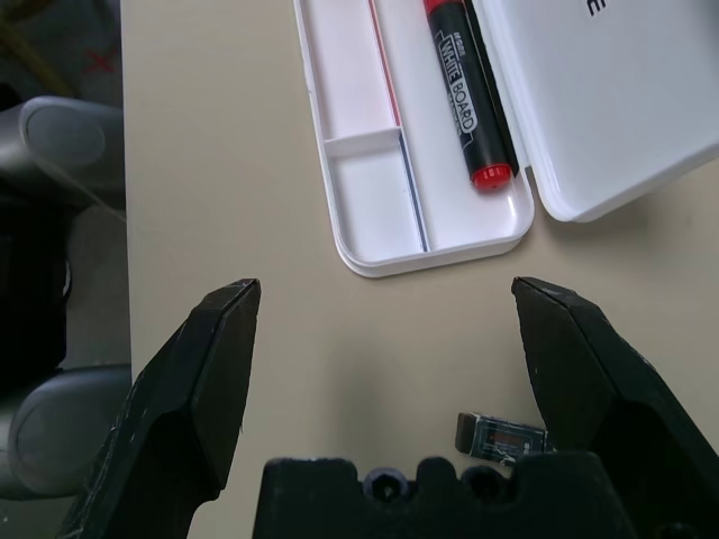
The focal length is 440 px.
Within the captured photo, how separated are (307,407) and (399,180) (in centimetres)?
10.9

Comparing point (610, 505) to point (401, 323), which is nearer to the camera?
point (610, 505)

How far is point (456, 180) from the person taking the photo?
20.1 centimetres

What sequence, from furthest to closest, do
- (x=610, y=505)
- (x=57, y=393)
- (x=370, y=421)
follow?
(x=57, y=393), (x=370, y=421), (x=610, y=505)

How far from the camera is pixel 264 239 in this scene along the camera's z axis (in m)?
0.205

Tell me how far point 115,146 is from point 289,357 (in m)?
0.298

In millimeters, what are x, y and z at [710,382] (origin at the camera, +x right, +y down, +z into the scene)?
(146, 46, 178)

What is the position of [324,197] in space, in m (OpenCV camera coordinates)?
(-0.014, -0.034, 0.208)

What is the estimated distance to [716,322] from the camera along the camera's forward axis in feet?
0.601

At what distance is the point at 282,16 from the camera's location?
23.2cm

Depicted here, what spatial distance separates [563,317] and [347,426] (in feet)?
0.372

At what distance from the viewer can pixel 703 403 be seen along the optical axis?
177 millimetres

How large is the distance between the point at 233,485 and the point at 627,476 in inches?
5.96

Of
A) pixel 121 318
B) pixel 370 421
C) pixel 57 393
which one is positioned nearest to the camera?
pixel 370 421

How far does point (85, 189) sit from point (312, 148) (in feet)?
0.872

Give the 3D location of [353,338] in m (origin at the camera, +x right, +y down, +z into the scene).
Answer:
(0.000, 0.030, 0.192)

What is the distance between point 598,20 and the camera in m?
0.157

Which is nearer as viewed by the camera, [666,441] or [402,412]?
[666,441]

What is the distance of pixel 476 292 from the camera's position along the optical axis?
0.636 ft

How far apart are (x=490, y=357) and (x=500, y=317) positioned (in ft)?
0.059

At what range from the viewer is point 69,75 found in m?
1.177

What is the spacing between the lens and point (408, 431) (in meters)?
0.182
